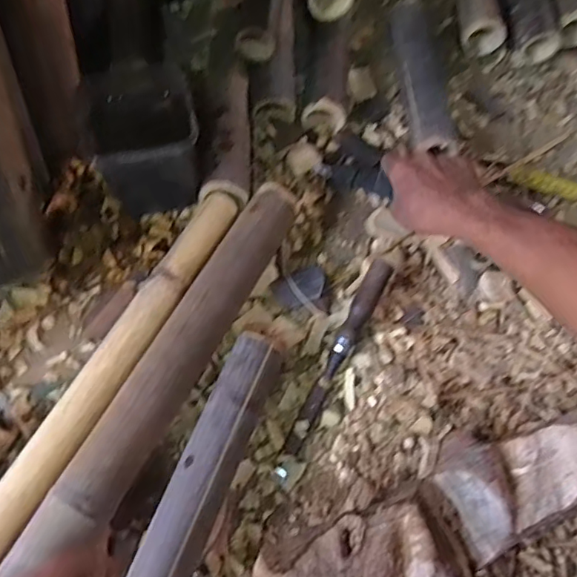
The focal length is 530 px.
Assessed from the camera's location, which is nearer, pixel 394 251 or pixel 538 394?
pixel 538 394

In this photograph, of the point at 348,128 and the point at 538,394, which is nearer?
the point at 538,394

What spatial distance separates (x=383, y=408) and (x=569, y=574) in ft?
0.708

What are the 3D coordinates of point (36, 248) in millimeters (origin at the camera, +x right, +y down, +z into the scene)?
(-254, -41, 535)

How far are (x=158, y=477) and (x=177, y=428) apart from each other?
46 mm

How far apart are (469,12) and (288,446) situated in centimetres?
63.0

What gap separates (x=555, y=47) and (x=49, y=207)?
0.708 metres

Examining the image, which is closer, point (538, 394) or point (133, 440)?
point (133, 440)

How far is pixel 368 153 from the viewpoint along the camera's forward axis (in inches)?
25.48

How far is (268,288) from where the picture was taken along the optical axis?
1.898 ft

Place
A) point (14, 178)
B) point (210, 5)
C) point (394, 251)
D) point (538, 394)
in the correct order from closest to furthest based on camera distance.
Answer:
point (14, 178) → point (538, 394) → point (394, 251) → point (210, 5)

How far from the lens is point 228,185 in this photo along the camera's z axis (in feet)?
1.881

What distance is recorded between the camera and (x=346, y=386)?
53.2cm

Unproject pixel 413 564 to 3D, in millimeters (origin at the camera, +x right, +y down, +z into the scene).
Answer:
(100, 220, 425)

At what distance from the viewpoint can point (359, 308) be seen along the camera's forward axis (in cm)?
54.1

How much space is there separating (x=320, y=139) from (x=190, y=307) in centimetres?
29.0

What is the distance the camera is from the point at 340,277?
1.932 feet

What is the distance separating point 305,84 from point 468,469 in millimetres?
490

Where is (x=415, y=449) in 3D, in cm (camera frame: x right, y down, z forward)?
(12.4, 15.6, 51.3)

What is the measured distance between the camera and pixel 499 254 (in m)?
0.435

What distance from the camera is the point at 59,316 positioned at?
0.562m

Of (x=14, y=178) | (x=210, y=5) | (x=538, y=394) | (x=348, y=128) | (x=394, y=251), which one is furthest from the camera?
(x=210, y=5)

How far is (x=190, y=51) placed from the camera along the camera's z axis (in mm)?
736
